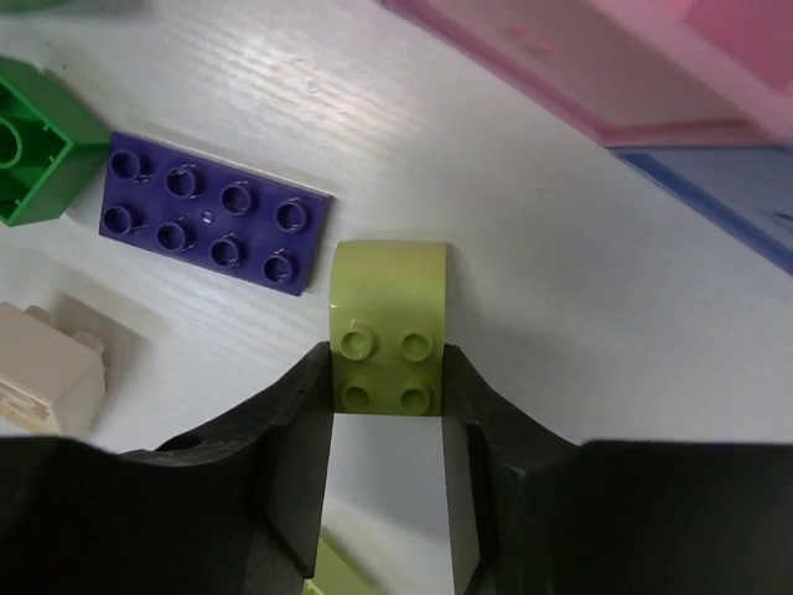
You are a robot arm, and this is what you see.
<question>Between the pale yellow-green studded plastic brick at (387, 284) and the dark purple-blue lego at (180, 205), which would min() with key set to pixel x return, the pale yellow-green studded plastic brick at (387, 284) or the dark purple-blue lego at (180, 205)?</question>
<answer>the dark purple-blue lego</answer>
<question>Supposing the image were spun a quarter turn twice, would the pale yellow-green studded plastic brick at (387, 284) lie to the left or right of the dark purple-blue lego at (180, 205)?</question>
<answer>left</answer>
